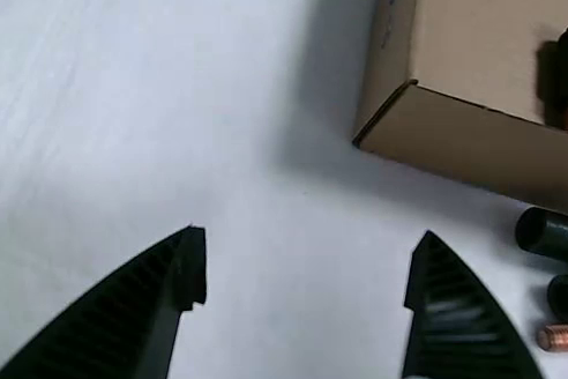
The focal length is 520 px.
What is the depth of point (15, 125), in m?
0.21
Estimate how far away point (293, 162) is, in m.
0.22
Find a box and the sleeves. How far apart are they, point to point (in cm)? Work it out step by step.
Box: at (463, 134), depth ~ 19.7 cm
Sleeves: at (557, 236), depth ~ 20.5 cm
Difference in the image plane ~ 5.6 cm
Depth difference = 20.5 - 19.7 = 0.8 cm
Distance = sqrt(difference in the image plane**2 + depth difference**2) = sqrt(5.6**2 + 0.8**2) = 5.7 cm
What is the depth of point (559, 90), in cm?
25.1
